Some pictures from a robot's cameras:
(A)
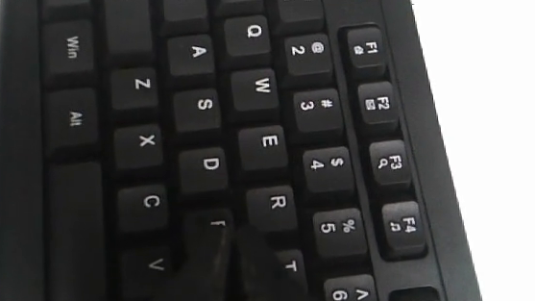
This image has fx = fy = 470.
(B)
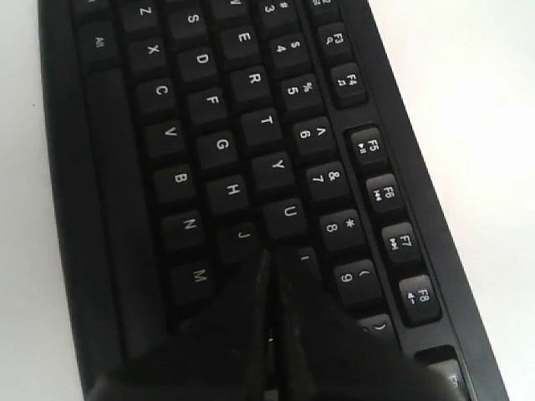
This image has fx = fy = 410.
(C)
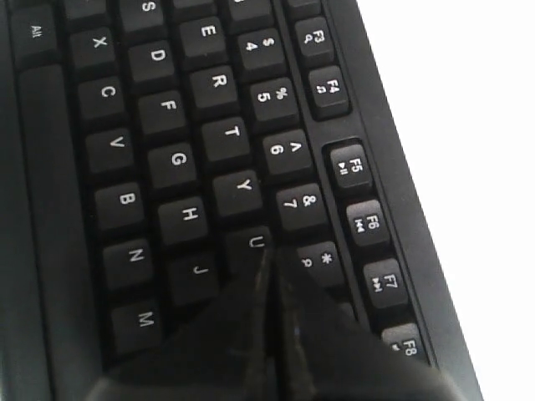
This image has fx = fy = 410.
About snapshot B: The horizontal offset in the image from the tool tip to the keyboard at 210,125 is 2.3 centimeters to the left.
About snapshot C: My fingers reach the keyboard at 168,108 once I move 3.4 centimeters to the left, 4.9 centimeters up and 3.9 centimeters forward.
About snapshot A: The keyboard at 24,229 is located 6.7 centimeters from the end effector's fingertips.
